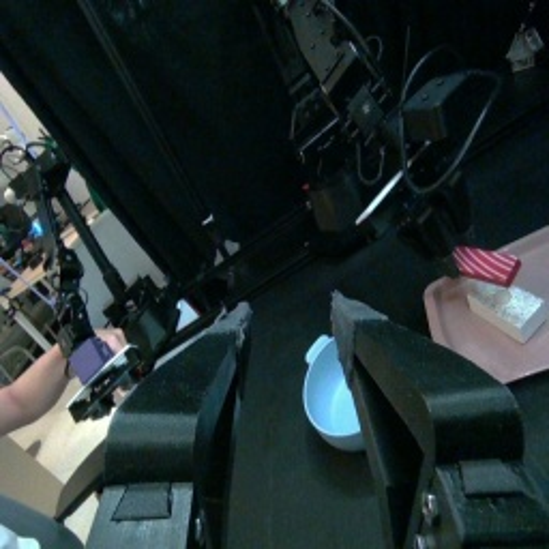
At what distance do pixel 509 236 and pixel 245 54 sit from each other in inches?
21.73

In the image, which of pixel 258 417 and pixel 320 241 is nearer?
pixel 258 417

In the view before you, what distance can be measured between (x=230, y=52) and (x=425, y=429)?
0.744 m

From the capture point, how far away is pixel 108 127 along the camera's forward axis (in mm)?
802

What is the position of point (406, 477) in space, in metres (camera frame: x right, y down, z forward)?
(0.040, 0.047, 0.102)

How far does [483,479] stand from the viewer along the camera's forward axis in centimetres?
7.1

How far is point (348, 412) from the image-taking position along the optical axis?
433mm

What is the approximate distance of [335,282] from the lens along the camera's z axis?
0.604 metres

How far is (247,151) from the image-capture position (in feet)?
2.598

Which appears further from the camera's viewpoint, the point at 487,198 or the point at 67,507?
the point at 67,507

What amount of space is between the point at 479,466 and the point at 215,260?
87.7 cm

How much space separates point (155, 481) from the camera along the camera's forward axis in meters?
0.072

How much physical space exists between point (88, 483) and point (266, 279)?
0.472 meters

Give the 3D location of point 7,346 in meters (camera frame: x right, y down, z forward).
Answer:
(-2.265, 0.468, 2.809)

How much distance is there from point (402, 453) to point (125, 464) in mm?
81

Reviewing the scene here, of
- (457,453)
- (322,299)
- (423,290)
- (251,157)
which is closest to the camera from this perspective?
(457,453)

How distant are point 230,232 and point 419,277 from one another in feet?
1.694

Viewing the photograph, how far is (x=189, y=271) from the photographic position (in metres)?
0.975

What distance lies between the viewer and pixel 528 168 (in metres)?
0.506

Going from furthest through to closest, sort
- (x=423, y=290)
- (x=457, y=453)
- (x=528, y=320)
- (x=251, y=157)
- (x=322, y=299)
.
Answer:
(x=251, y=157)
(x=322, y=299)
(x=423, y=290)
(x=528, y=320)
(x=457, y=453)

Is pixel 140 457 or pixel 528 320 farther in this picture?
pixel 528 320

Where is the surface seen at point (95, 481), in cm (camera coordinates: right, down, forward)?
(-36.3, 31.5, 66.9)

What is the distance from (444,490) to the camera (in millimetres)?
72
